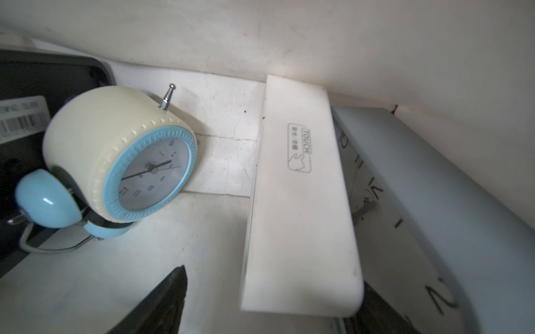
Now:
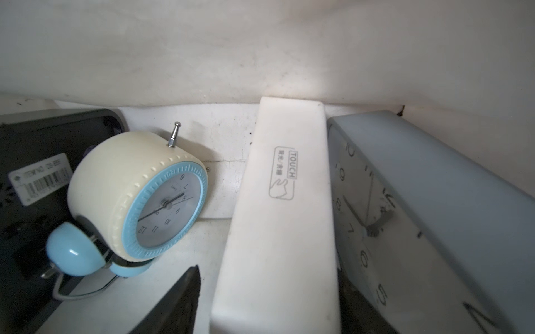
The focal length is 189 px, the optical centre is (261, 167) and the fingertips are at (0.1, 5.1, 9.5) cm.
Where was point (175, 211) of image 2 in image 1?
[159, 178]
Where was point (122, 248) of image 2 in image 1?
[102, 204]
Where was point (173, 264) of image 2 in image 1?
[152, 231]
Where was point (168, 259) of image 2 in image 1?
[147, 226]
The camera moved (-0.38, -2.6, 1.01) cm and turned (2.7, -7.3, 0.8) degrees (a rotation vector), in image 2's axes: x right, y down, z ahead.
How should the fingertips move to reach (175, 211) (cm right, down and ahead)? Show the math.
Match in image 1: (159, 178)
Lens distortion: small, but non-square pixels can throw off triangulation
Depth by eye ≈ 15.3 cm
Right of the camera ≈ -7.0 cm
Down from the camera ≈ 3.3 cm
Offset = (right, down, depth) − fingertips = (-7.0, 3.3, 15.3) − (0.1, 5.1, 9.5) = (-7.1, -1.8, 5.8) cm
Between the fingers? no
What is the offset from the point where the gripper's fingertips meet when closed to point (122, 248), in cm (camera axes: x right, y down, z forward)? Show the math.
Match in image 1: (102, 204)
Lens distortion: small, but non-square pixels can throw off triangulation
Depth by eye ≈ 11.6 cm
Right of the camera ≈ -8.5 cm
Down from the camera ≈ 4.6 cm
Offset = (right, down, depth) − fingertips = (-8.5, 4.6, 11.6) − (0.1, 5.1, 9.5) = (-8.6, -0.5, 2.1) cm
Between the fingers? no
